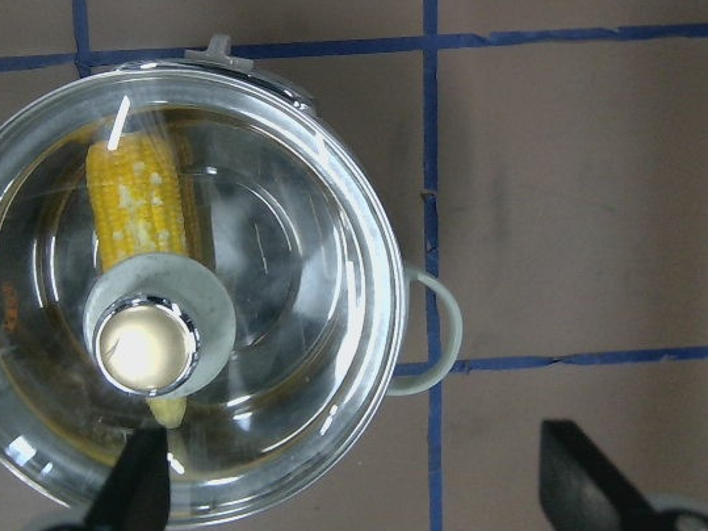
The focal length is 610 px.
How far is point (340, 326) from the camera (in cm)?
36.6
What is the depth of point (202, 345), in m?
0.264
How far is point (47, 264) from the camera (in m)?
0.365
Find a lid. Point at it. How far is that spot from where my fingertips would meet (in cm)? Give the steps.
Where the fingertips would meet: at (349, 435), depth ≈ 16.0 cm
Lid: at (276, 281), depth ≈ 40.2 cm
Ahead = object depth − fingertip depth = 40.2 − 16.0 = 24.2 cm
Right of the fingertips ≈ -3.0 cm
Down from the fingertips ≈ -1.4 cm
Distance = √(ahead² + right² + down²) = √(24.2² + (-3.0)² + (-1.4)²) = 24.4 cm
